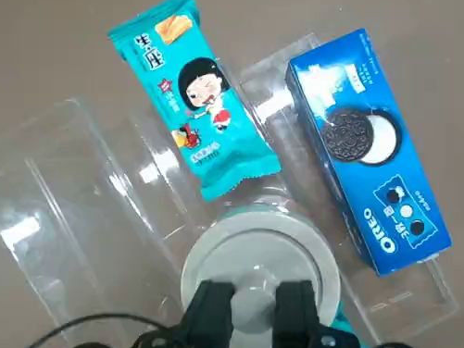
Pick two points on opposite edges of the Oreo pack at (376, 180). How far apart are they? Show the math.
True span ≈ 17.3 cm
Opposite edges: (321, 46), (411, 263)
Span in the image = sqrt((411 - 321)^2 + (263 - 46)^2) = 235 px
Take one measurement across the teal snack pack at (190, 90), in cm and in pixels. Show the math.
True span ≈ 11.8 cm
Opposite edges: (147, 11), (241, 180)
Span in the image = sqrt((241 - 147)^2 + (180 - 11)^2) = 193 px
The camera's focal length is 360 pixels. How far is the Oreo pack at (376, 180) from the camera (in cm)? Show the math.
Distance from the camera = focal length * true span / span in the image = 360 * 17.3 / 235 = 26.5 cm
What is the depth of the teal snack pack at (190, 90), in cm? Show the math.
Distance from the camera = focal length * true span / span in the image = 360 * 11.8 / 193 = 22.0 cm
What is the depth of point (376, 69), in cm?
25.8
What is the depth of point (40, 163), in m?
0.337
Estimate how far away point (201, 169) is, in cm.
22.0
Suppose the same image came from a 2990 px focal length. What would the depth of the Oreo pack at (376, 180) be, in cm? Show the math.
Distance from the camera = focal length * true span / span in the image = 2990 * 17.3 / 235 = 220.1 cm
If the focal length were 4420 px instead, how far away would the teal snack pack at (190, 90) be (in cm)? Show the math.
Distance from the camera = focal length * true span / span in the image = 4420 * 11.8 / 193 = 270.2 cm
